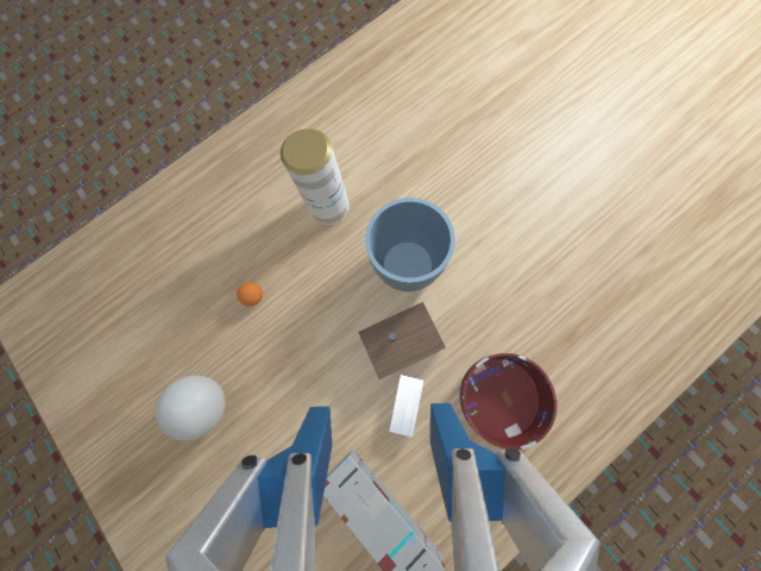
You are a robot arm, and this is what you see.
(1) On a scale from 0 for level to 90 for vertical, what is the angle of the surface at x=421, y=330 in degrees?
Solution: Around 0 degrees.
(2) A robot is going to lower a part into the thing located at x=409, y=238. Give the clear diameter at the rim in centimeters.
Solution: Around 8.3 centimeters.
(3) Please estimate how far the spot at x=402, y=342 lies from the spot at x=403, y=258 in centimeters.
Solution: Around 11.7 centimeters.
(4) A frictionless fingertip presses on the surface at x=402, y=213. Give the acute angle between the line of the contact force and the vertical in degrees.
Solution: Around 87 degrees.
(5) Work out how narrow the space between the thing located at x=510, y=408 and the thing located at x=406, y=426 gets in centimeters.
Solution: Around 4.3 centimeters.
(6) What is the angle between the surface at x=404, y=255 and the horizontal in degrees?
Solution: Around 0 degrees.
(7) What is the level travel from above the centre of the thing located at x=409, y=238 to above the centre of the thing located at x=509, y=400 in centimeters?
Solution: Around 19.4 centimeters.
